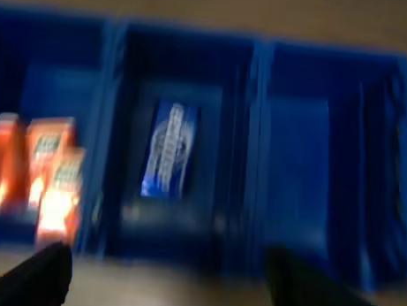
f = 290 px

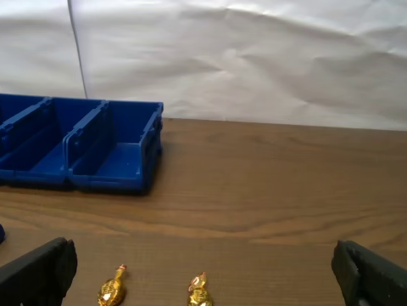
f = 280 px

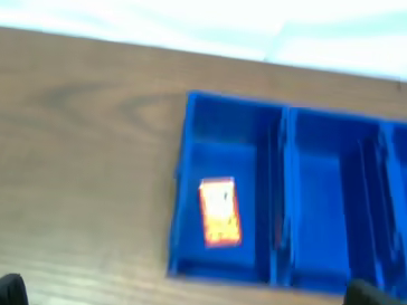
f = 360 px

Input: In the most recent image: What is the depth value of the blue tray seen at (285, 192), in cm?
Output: Approximately 31.7 cm
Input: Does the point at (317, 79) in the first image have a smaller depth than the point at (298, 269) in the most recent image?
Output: Yes
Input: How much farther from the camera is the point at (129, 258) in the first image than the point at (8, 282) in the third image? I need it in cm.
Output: 11.9 cm
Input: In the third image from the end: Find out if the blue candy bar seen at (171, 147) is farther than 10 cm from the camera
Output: Yes
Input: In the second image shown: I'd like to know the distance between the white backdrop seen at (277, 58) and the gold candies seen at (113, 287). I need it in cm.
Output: Approximately 48.5 cm
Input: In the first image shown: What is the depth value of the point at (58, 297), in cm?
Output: Approximately 6.5 cm
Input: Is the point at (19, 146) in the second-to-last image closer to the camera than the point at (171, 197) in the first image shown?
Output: No
